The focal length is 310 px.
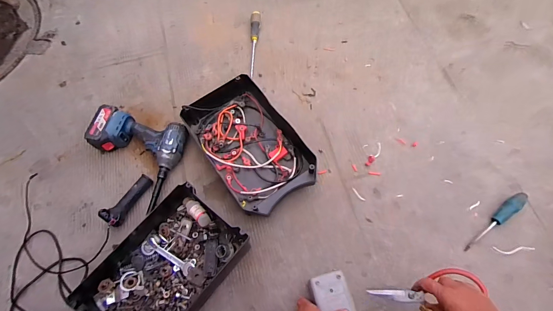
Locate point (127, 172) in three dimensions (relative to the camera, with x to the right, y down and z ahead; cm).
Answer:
(-38.8, 4.5, 79.5)

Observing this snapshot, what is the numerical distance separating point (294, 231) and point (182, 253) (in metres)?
0.262

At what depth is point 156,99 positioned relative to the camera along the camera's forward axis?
888 mm

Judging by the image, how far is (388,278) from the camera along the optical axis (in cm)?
66.9

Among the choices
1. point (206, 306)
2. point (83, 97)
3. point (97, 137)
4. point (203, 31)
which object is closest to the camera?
point (206, 306)

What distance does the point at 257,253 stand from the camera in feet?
2.315

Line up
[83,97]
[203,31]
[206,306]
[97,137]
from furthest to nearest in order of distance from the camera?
[203,31] > [83,97] > [97,137] > [206,306]

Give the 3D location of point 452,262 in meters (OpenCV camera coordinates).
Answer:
(0.387, 0.236, 0.672)

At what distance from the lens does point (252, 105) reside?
0.845m

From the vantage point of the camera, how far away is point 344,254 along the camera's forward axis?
69.1 cm

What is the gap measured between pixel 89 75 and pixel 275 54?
578 mm

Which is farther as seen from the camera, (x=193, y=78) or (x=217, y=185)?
(x=193, y=78)

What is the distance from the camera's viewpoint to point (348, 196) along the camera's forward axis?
0.747m

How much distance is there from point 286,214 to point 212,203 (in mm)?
180

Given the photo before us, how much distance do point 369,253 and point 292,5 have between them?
0.805 metres

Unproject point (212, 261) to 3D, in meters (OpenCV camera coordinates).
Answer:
(-0.142, 0.234, 0.672)

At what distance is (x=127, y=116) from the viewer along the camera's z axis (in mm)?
806

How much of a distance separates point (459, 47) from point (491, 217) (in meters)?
0.514

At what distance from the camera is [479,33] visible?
934 mm

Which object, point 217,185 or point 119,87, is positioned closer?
point 217,185

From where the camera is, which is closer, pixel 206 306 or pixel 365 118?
pixel 206 306

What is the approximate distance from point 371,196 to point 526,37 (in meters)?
0.715

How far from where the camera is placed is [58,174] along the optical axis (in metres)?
0.802
